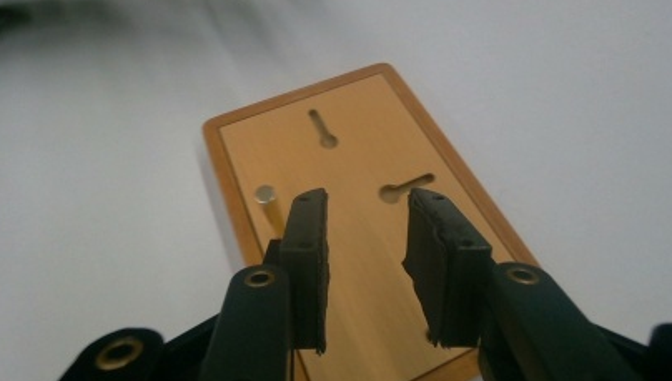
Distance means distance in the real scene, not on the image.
What's the straight distance from the spot at pixel <172, 301> over to the spot at pixel <158, 59>? Spell it out.
Answer: eighteen centimetres
what depth is the spot at pixel <17, 123> at
Spell it out.
Answer: twenty-three centimetres
Find the depth of the spot at pixel <338, 232>. Spell it out.
Answer: nineteen centimetres
Tell me how far into the scene the spot at pixel <80, 278> sits, measured from the camera. Spell it out.
Answer: eighteen centimetres
